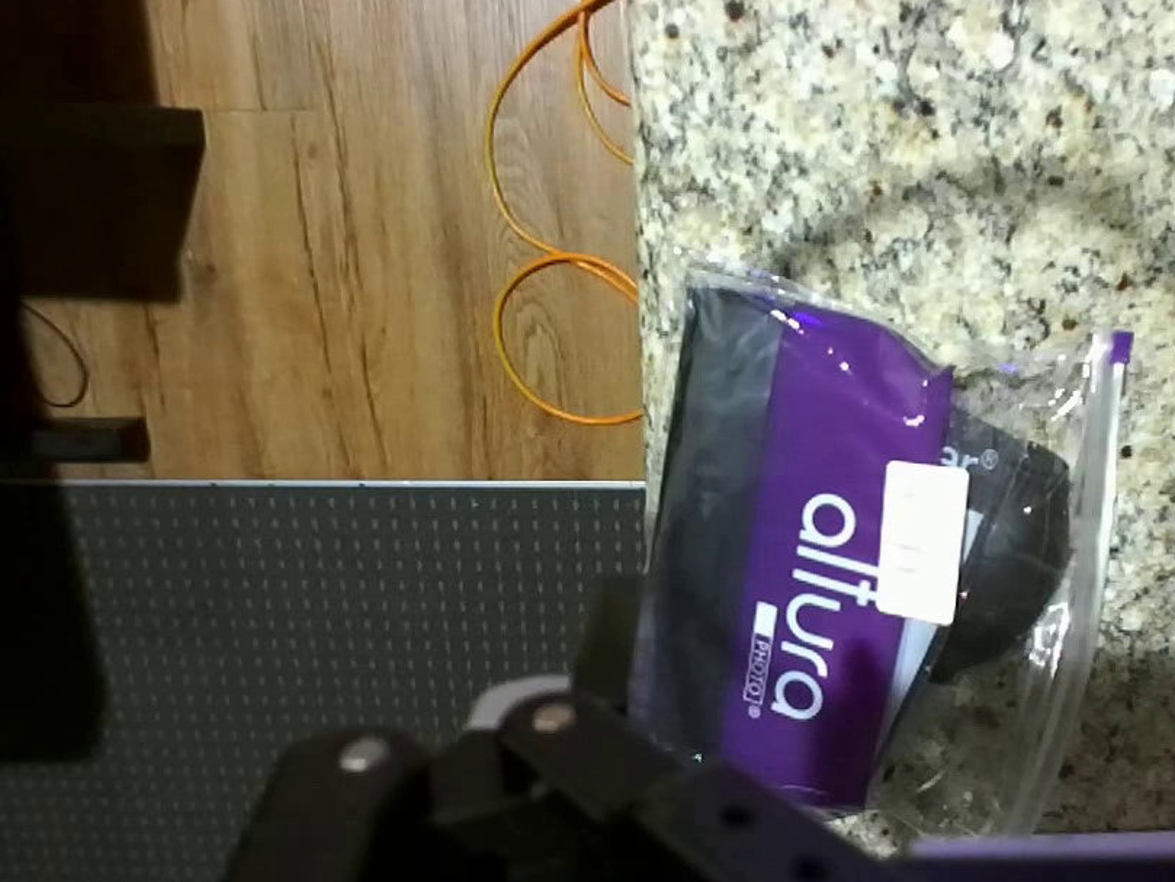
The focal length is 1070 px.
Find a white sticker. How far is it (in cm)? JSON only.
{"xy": [924, 486], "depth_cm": 33.5}
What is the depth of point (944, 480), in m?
0.333
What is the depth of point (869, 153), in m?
0.364
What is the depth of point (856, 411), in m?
0.338
